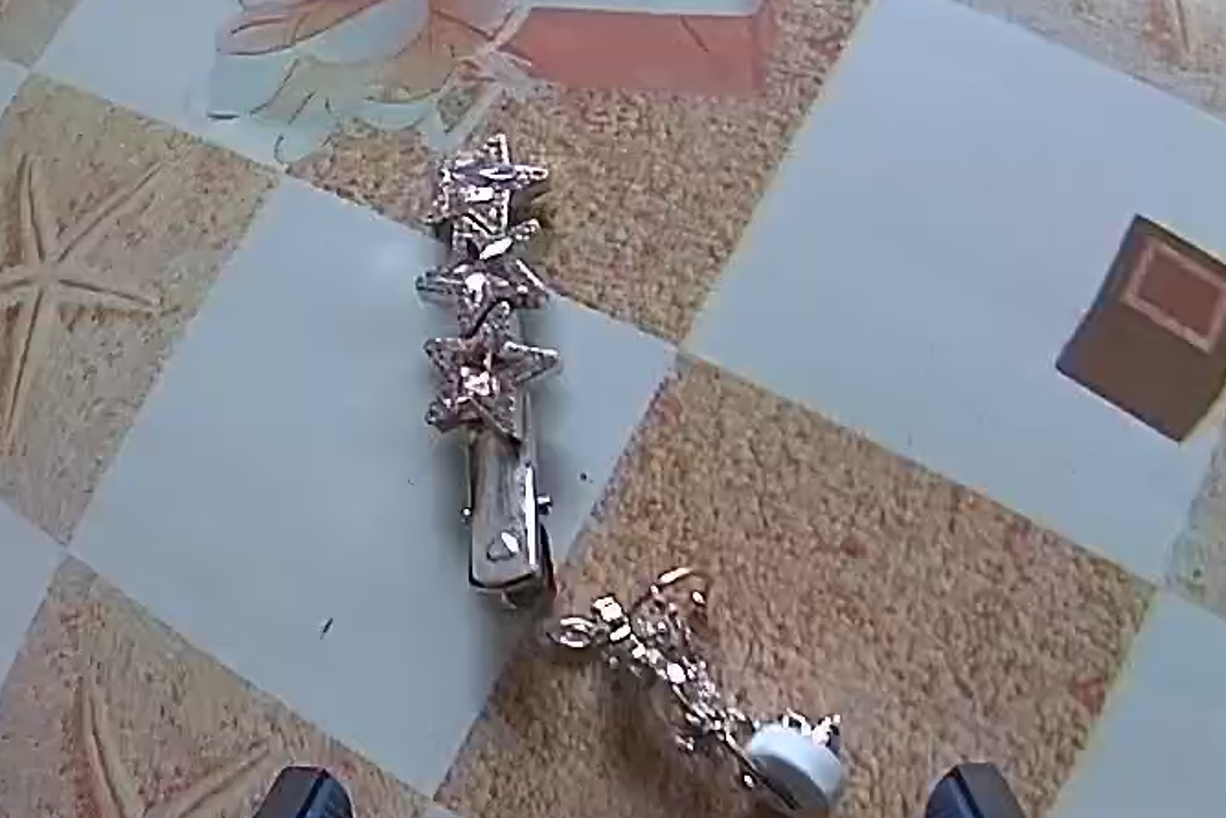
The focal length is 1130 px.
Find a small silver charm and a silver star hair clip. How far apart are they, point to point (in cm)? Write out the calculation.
Small silver charm: at (780, 756), depth ≈ 11.9 cm
Silver star hair clip: at (484, 282), depth ≈ 13.9 cm
Difference across the image ≈ 6.5 cm
Depth difference = 13.9 - 11.9 = 2.0 cm
Straight-line distance = sqrt(difference across the image^2 + depth difference^2) = sqrt(6.5^2 + 2.0^2) = 6.8 cm
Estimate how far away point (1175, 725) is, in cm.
12.2
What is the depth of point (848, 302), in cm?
13.9
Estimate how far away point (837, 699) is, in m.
0.130
